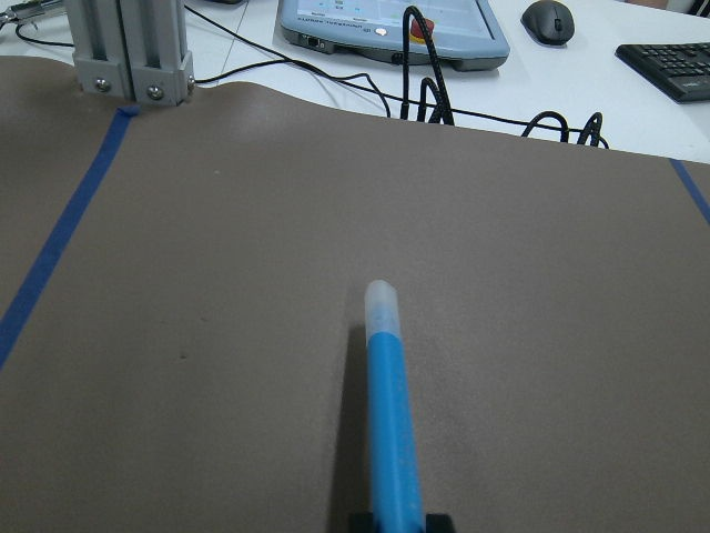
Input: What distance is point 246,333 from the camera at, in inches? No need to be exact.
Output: ~9 in
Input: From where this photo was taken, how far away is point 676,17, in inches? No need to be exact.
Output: ~38 in
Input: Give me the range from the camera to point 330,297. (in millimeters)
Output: ~258 mm
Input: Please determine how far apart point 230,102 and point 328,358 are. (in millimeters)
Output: ~209 mm
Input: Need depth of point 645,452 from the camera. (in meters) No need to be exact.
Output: ~0.23 m
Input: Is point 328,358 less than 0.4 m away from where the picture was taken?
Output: yes
